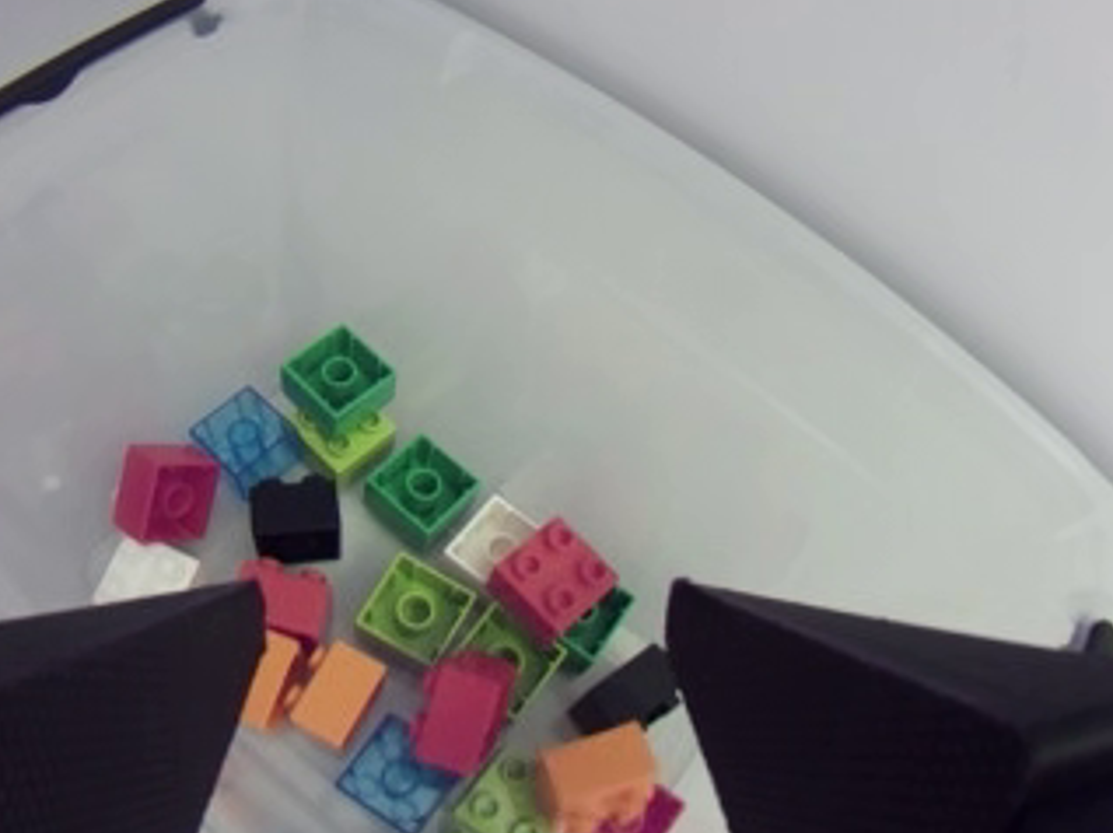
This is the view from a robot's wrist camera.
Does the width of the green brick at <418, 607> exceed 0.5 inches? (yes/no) yes
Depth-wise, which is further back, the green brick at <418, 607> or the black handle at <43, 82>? the green brick
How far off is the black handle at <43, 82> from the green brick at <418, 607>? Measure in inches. 8.1 inches
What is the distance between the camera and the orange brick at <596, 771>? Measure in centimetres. 22.1 centimetres
